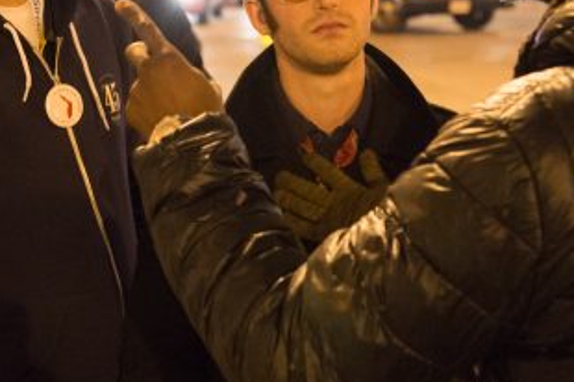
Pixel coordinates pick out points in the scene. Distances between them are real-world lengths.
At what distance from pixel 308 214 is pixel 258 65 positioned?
486mm

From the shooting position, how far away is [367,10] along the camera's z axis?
2.87 m

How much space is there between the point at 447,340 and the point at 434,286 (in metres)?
0.07

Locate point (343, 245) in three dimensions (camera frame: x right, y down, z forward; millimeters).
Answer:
(66, 64, 1683)

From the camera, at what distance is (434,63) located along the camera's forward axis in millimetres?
21000

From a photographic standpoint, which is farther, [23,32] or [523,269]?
[23,32]

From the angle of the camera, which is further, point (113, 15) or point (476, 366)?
point (113, 15)

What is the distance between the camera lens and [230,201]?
1.81 m

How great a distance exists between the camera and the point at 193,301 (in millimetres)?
1774

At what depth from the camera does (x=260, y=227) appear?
1.80m

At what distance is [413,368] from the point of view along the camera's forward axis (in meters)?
1.65

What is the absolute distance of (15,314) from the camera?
251cm

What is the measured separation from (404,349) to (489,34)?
86.1ft

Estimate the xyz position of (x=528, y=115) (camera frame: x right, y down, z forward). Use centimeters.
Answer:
(27, -8, 161)

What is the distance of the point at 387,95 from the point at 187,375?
71 centimetres

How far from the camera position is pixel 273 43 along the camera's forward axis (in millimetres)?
2935

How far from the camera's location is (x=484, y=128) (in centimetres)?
162

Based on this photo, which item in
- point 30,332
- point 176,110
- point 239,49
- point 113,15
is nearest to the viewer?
point 176,110

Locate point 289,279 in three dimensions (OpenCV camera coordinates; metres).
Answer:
(0.00, 0.11, 1.74)

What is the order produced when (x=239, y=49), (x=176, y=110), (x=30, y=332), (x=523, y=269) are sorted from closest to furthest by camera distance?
1. (x=523, y=269)
2. (x=176, y=110)
3. (x=30, y=332)
4. (x=239, y=49)

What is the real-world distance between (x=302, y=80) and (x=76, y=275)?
610 mm

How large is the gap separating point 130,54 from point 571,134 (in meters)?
0.71

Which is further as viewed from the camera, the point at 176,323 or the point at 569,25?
the point at 176,323
